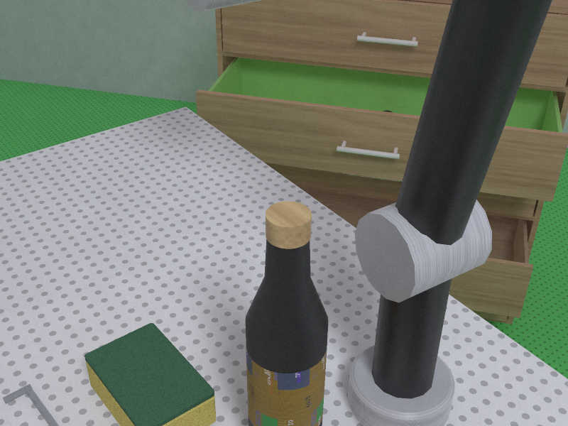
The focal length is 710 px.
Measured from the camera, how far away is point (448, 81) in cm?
41.5

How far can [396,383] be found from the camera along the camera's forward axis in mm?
577

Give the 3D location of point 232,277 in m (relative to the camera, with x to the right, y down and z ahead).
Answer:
(-0.056, 0.069, 0.766)

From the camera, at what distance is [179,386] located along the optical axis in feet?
1.929

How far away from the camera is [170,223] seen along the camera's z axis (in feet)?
2.783

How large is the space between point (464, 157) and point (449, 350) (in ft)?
0.970

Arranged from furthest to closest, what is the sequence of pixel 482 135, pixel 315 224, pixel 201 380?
pixel 315 224 > pixel 201 380 > pixel 482 135

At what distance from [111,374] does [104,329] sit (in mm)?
108

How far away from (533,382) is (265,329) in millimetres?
298

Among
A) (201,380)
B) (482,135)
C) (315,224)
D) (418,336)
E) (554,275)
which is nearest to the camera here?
(482,135)

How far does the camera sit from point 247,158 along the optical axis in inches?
38.46

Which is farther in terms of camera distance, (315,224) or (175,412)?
(315,224)

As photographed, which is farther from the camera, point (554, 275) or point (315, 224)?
point (554, 275)

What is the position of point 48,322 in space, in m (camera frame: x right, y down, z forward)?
(-0.234, 0.109, 0.705)

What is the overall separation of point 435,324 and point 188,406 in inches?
8.17

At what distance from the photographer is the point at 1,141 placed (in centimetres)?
265.6

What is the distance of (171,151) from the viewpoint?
3.252ft

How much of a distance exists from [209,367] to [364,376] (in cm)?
14.8

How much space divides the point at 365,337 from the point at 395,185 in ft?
3.443

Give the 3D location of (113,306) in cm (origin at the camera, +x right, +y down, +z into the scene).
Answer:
(-17.4, 9.6, 72.6)

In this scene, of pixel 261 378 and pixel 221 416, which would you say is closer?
pixel 261 378

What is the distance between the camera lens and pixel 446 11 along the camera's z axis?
1452mm

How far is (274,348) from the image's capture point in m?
0.488
